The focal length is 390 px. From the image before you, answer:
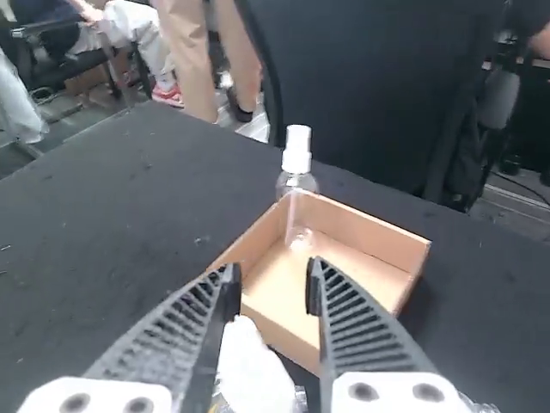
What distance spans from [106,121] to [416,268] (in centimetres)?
51.7

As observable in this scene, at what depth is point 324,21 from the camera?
0.530 meters

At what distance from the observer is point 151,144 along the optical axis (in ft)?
1.872

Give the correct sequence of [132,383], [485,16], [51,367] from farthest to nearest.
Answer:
[485,16]
[51,367]
[132,383]

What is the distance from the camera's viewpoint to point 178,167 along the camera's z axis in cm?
52.8

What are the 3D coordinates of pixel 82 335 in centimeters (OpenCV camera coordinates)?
(-18.5, 11.9, 35.9)

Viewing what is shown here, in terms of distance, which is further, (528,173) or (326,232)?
(528,173)

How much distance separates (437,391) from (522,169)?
5.287ft

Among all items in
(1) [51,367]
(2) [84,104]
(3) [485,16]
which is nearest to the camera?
(1) [51,367]

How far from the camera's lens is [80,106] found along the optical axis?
6.545ft

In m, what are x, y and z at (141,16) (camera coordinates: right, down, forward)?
(-0.592, -0.801, 1.638)

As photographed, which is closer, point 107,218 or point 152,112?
point 107,218

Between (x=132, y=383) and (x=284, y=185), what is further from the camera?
(x=284, y=185)

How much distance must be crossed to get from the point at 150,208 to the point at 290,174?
7.74 inches

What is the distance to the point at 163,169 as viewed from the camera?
0.527 meters

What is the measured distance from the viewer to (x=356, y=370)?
8.4 cm

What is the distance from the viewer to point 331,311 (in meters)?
0.103

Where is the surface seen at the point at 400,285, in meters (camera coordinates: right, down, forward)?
(0.115, 0.075, 0.374)

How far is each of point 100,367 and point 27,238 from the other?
44.5cm

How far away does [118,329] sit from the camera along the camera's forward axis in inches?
14.26

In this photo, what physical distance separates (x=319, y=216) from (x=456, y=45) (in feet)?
0.935

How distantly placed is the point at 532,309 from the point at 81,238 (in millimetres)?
469

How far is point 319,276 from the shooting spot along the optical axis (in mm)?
120
